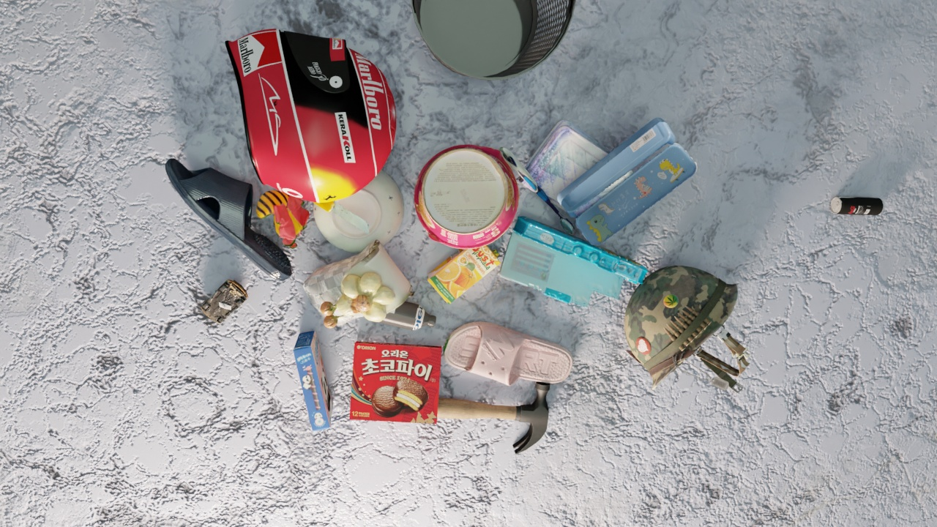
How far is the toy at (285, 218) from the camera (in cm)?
110.0
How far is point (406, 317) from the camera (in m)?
1.151
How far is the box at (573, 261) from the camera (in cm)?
115.6
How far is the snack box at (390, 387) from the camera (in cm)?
118.7
